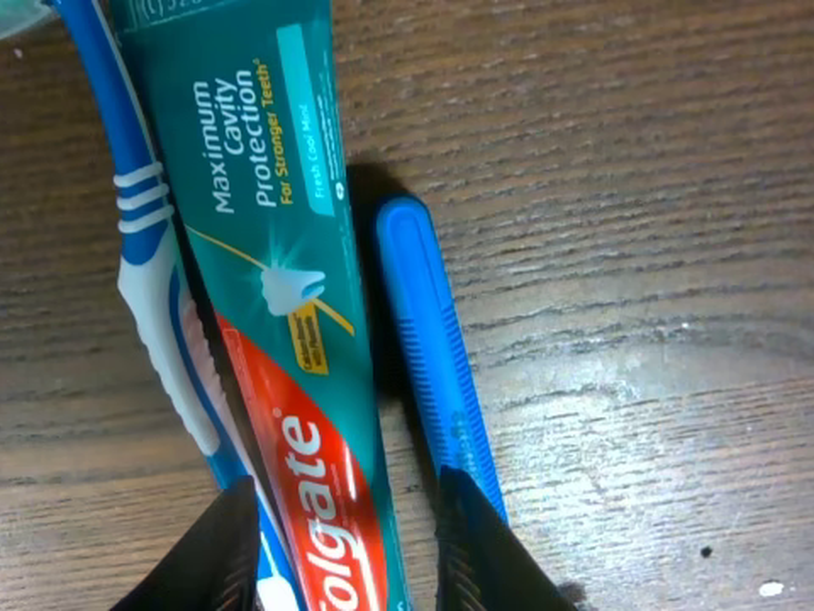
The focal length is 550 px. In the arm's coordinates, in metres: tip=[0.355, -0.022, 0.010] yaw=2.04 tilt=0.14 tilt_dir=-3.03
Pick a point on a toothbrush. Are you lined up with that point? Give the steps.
Toothbrush: pixel (412, 270)
Where the gripper would land: (325, 495)
Error right in the image ≈ 0.014 m
Error up in the image ≈ 0.039 m
Image right, in the arm's axes = (cos(yaw), sin(yaw)) = (cos(2.04), sin(2.04)) = (-0.452, 0.892)
Image up, in the arm's axes = (-sin(yaw), cos(yaw)) = (-0.892, -0.452)
Move = error right × image right + error up × image up = 0.014 × (-0.452, 0.892) + 0.039 × (-0.892, -0.452) = (-0.041, -0.005) m
Goal = tip + move = (0.355, -0.022) + (-0.041, -0.005) = (0.314, -0.027) m
Distance to move = √((-0.041)² + (-0.005)²) = 0.041 m
Lined up (within 0.02 m)? 0.041 ≥ 0.02, so no
